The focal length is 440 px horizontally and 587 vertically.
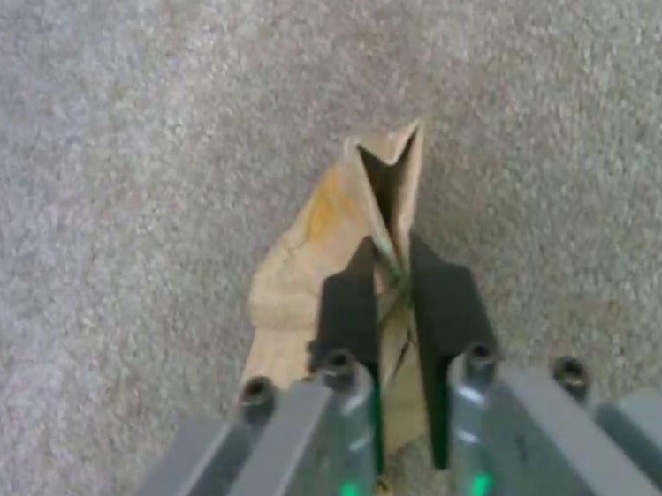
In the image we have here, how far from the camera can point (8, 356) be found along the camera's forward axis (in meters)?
0.199

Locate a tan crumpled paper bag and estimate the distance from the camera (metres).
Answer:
(323,247), 0.145 metres

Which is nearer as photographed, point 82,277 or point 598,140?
point 598,140

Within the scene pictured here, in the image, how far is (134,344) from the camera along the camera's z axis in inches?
7.32

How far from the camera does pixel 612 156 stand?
0.148 meters

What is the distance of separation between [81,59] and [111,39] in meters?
0.016

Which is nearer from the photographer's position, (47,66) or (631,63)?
(631,63)

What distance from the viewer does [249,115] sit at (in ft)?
0.584

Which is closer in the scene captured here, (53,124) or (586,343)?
(586,343)

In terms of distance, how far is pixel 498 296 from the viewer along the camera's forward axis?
0.155 metres

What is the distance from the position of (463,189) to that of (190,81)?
0.385 feet

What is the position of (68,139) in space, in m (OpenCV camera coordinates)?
(-0.115, -0.036, 0.196)

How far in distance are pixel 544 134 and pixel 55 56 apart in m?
0.210

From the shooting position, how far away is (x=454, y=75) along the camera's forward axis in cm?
16.1

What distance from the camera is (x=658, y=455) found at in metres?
0.064

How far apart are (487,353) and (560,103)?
0.098 metres

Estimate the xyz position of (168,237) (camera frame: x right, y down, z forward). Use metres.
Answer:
(-0.067, -0.003, 0.184)

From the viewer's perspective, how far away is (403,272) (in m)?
0.128
